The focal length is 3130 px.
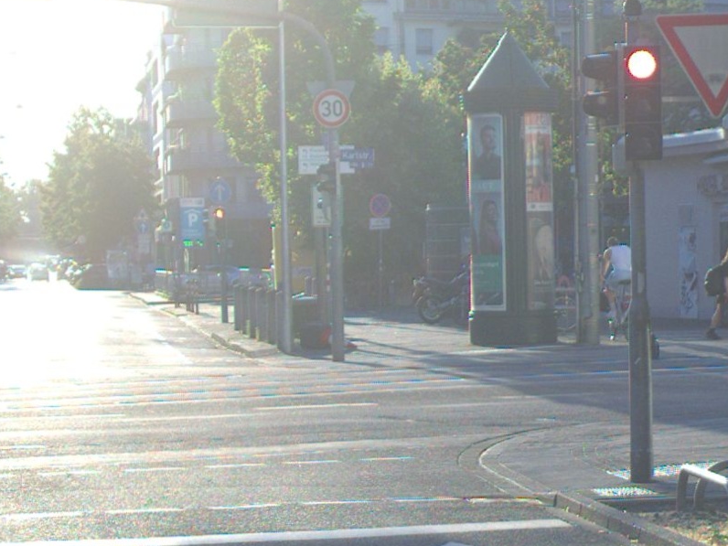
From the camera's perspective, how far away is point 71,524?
18910mm

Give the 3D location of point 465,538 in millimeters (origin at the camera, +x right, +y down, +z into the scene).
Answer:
(590, 1528, 18172)

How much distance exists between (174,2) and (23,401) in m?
15.5

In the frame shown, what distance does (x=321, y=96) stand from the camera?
60.3 m

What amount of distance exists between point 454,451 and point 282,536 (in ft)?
26.2

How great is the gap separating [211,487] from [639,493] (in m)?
3.43

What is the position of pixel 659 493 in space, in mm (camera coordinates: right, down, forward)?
(1940, 1437, 20462)

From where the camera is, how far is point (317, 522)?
19086 millimetres

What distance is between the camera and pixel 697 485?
21.5 meters

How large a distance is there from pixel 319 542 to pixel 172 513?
2.27 meters

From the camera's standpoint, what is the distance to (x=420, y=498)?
21.3 m

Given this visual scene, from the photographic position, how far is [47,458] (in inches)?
997

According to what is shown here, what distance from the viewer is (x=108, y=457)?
83.2 ft

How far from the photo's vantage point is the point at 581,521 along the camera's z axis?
19.1m

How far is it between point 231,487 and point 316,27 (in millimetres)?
37090

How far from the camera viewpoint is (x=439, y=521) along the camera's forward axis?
19137 mm

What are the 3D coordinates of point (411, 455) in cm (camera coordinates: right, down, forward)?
(38, 148, 2544)
